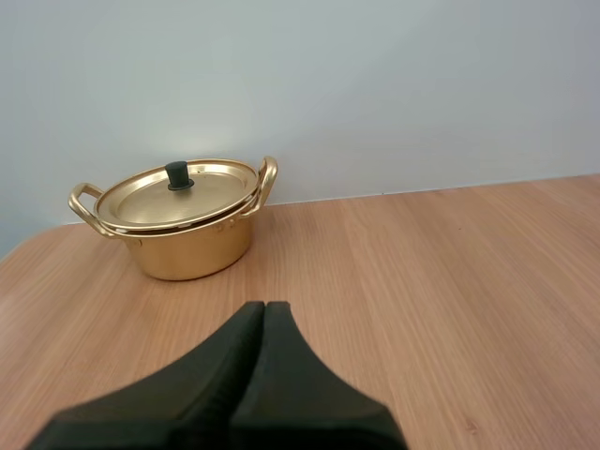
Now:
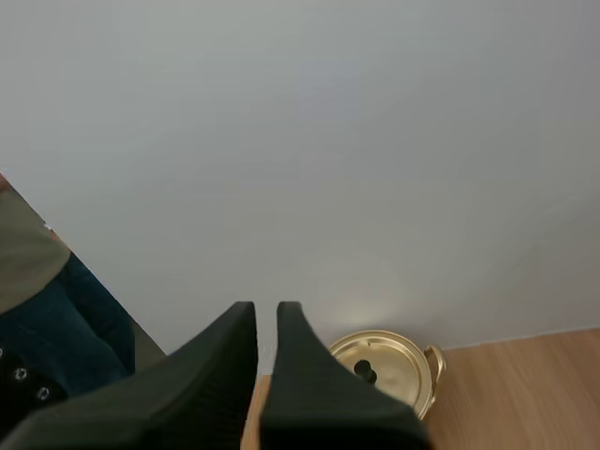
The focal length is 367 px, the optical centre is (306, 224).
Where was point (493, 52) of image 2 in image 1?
out of view
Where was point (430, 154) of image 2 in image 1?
out of view
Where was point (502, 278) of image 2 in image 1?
[355, 110]
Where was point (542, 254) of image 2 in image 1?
[396, 82]
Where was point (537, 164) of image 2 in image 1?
out of view
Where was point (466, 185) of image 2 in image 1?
out of view
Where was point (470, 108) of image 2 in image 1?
out of view
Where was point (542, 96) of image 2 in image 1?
out of view
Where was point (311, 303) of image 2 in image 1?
[136, 115]
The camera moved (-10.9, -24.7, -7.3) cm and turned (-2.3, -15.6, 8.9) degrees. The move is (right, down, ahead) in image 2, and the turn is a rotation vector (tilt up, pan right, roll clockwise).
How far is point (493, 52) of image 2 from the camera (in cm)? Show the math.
Match in image 1: out of view, so can't triangulate
Depth by eye ≈ 33.7 cm
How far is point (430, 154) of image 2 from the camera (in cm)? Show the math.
Match in image 1: out of view, so can't triangulate
Depth by eye ≈ 39.9 cm
